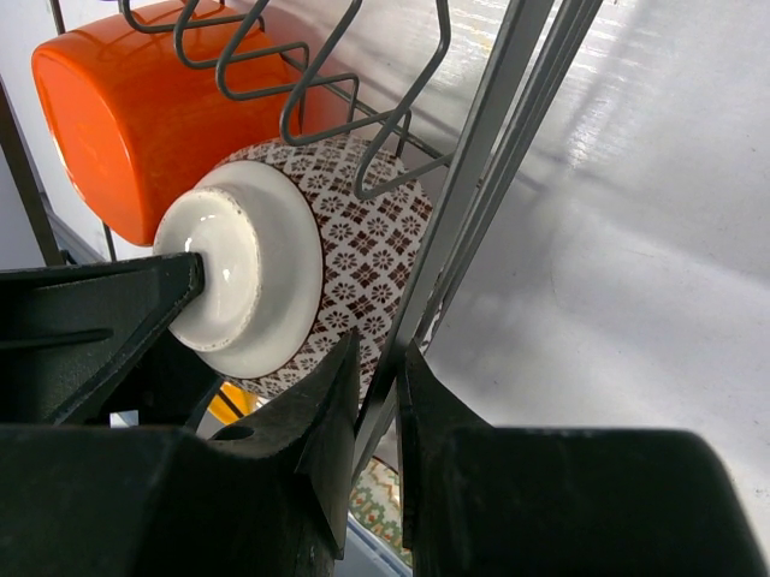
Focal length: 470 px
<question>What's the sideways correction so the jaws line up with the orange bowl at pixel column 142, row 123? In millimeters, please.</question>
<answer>92 millimeters to the left</answer>
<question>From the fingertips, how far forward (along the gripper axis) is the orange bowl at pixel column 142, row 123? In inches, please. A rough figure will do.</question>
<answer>about 3 inches</answer>
